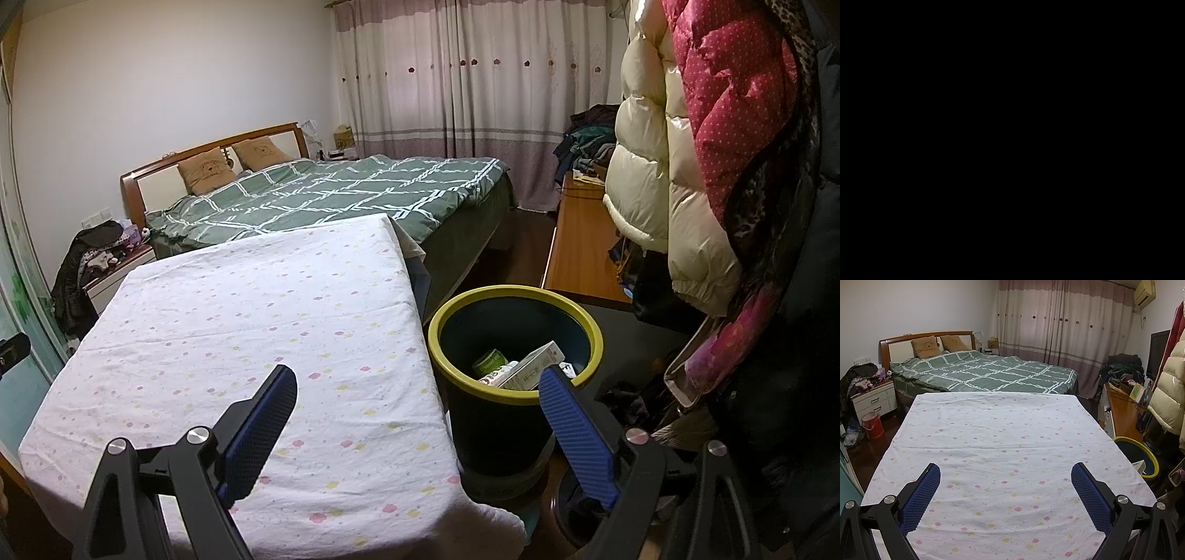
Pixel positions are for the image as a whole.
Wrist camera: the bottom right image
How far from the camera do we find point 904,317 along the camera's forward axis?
161.2cm

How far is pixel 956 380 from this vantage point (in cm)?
133.8

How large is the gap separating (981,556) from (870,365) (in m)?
2.17

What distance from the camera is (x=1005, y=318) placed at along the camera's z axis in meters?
3.14

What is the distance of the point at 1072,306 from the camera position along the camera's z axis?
2.44m

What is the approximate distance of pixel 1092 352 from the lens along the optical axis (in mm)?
2649

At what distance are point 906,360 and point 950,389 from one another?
1.41 m

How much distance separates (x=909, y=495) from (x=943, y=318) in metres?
3.06

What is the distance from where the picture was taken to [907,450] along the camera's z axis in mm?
315

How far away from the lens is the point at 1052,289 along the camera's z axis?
242.8 cm

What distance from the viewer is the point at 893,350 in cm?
162.6

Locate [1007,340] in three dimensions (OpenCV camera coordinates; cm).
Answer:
(-10.1, -177.1, 333.6)

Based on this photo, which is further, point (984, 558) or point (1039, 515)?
point (1039, 515)

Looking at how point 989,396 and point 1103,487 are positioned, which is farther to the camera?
point 989,396

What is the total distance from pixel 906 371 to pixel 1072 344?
288.2 centimetres

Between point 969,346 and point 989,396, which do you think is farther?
point 969,346

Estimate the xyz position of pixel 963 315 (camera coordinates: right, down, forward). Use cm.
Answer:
(-92.7, -206.7, 259.8)

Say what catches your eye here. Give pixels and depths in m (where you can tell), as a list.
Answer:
- red bucket (872, 425): 1.260 m
- bin (1154, 462)
- green checked cover (984, 371): 1.694 m
- white nightstand (873, 400): 1.359 m
